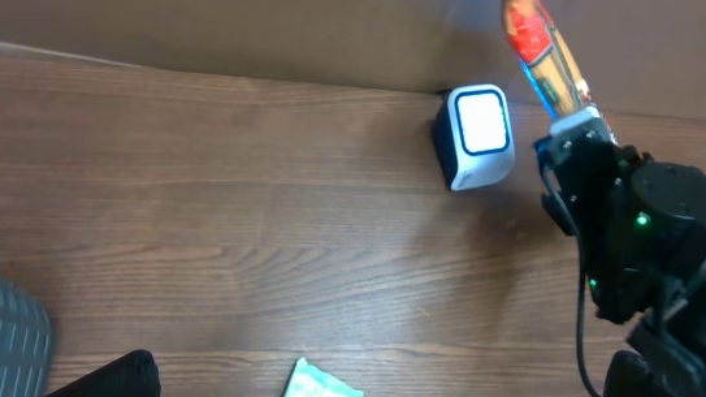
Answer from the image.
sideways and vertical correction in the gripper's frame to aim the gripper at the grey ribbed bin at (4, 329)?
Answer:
Left 30.4 centimetres, down 15.5 centimetres
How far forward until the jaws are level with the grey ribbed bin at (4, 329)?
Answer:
19.8 centimetres
